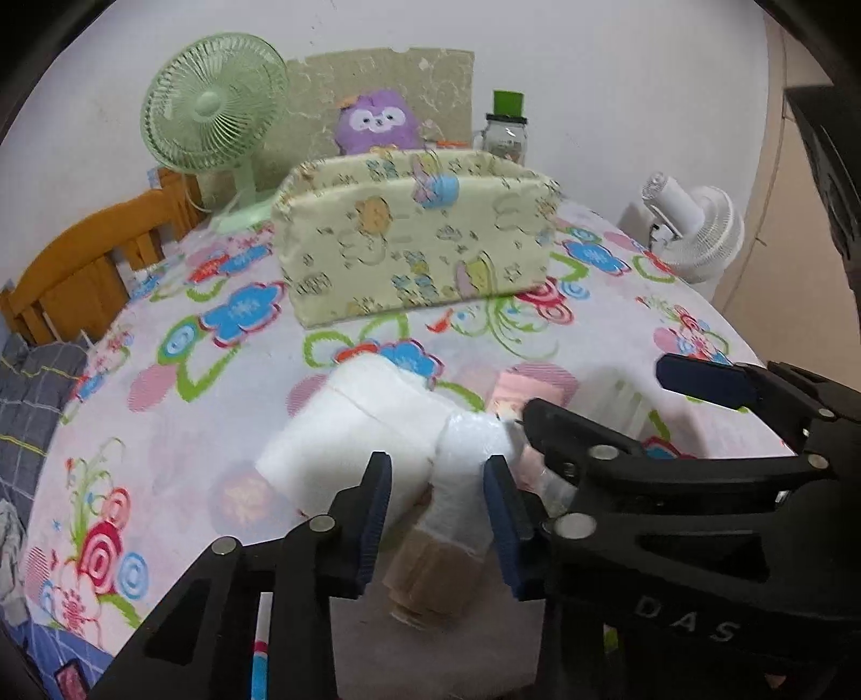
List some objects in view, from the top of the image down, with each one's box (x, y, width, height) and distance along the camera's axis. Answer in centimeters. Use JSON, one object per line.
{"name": "purple plush toy", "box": [335, 90, 86, 65], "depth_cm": 41.3}
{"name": "glass jar", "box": [475, 114, 52, 51], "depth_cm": 43.3}

